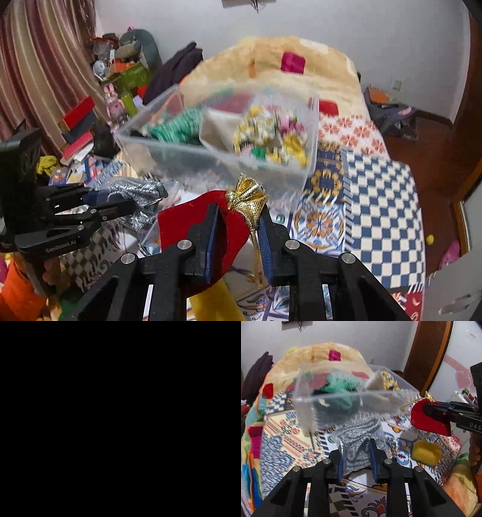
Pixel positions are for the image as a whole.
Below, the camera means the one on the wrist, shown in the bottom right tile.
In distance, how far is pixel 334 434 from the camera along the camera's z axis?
0.367 feet

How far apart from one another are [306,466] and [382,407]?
0.558 feet

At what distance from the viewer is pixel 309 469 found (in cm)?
7.0

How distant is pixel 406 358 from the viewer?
5.985 ft

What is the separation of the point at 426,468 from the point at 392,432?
11.1 cm

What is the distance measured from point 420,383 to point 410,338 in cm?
100.5

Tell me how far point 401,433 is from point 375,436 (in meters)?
0.106

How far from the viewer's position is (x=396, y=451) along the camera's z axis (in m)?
0.177

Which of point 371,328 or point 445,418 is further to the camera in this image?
point 371,328

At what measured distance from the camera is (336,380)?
0.185 meters

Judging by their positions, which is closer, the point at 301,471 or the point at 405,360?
the point at 301,471

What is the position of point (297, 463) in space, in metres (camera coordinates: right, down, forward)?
(-0.096, 0.068, 0.125)

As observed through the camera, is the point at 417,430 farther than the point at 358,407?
Yes

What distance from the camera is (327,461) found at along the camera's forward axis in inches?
3.12

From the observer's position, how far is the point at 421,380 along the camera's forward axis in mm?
1672

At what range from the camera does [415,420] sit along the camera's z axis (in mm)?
136

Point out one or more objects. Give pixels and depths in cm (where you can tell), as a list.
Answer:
- yellow pouch [426,452]: 15.2 cm
- red pouch [425,420]: 13.3 cm
- bagged grey knit [358,442]: 11.5 cm
- patterned bedspread [291,438]: 14.8 cm
- clear bin [351,403]

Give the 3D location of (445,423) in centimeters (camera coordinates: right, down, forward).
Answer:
(12.7, 0.8, 11.6)
